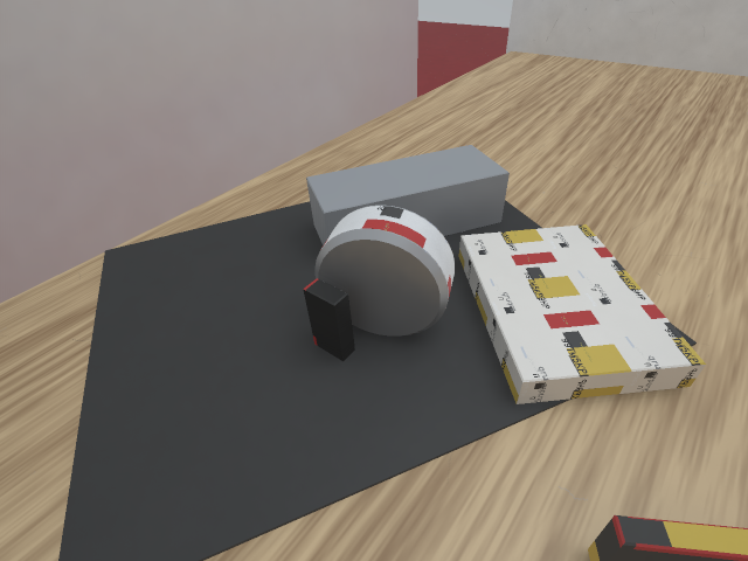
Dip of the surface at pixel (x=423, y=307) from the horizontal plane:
90°
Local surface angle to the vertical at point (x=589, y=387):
0°
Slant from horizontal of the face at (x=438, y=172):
0°
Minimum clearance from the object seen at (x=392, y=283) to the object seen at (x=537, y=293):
1 in
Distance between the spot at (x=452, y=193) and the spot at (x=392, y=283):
5 in
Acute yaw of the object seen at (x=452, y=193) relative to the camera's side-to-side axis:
19°
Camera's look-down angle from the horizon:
40°
